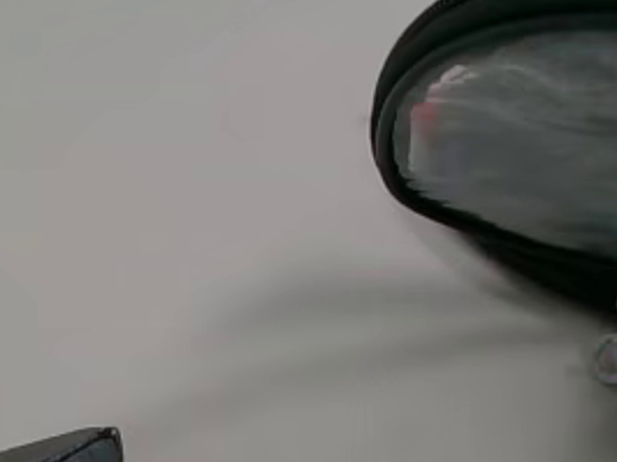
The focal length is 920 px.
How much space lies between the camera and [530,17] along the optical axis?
0.467 feet

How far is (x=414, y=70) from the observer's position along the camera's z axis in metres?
0.168

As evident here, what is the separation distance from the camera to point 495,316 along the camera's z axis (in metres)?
0.260

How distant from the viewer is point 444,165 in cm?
20.2

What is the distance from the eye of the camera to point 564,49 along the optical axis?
145mm

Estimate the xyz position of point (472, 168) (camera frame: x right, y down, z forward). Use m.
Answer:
(0.035, -0.013, 0.200)

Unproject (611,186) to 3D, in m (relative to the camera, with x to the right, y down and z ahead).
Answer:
(0.063, -0.009, 0.192)

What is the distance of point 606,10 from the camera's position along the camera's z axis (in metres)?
0.132

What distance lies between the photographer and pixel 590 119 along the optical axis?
16.5 centimetres

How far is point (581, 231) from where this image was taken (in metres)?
0.214

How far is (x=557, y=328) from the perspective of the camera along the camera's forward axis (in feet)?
0.838
